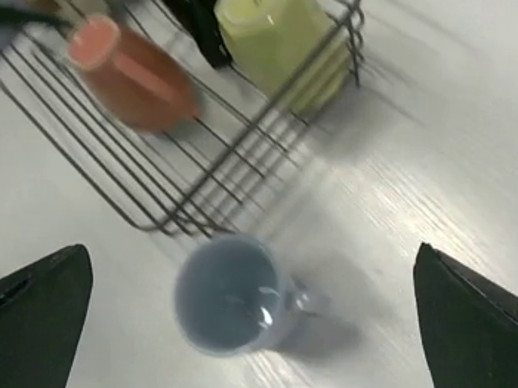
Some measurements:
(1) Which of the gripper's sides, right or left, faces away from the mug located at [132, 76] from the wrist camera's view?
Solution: Right
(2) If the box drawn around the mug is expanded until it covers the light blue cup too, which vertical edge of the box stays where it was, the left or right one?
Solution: Left
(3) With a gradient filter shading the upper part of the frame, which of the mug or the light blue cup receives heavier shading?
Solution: The mug
